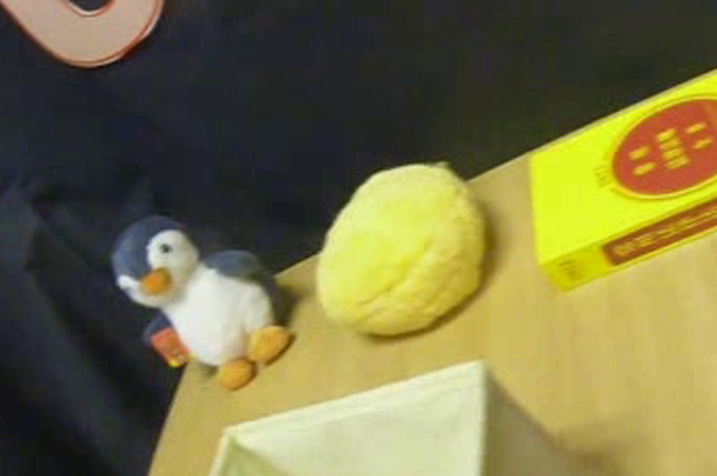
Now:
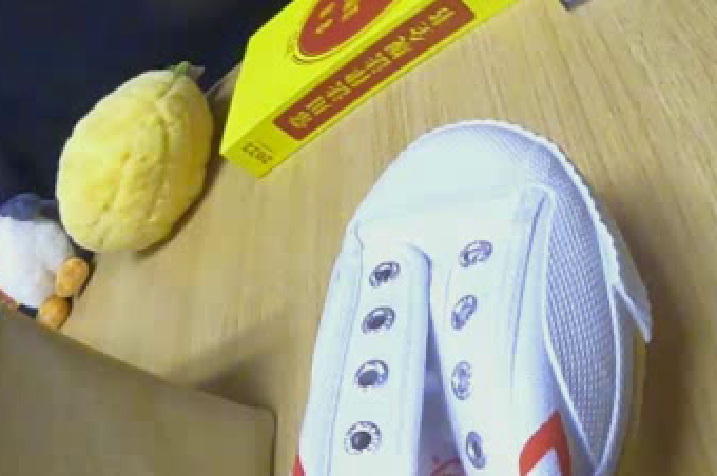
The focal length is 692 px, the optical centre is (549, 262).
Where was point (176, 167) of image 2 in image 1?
[465, 265]
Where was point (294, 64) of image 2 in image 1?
[616, 196]
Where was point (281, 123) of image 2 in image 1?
[607, 249]
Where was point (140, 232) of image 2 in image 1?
[406, 319]
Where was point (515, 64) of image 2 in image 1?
out of view
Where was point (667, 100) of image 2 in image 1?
out of view
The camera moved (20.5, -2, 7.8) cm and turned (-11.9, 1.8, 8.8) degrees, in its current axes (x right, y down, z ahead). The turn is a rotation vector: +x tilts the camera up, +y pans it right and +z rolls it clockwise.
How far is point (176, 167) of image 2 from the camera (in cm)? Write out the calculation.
Same point in image 1: (465, 265)
Lens distortion: too large to triangulate
Estimated depth ≈ 50.7 cm
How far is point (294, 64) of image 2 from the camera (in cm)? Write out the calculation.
Same point in image 1: (616, 196)
Lens distortion: too large to triangulate
Estimated depth ≈ 45.3 cm
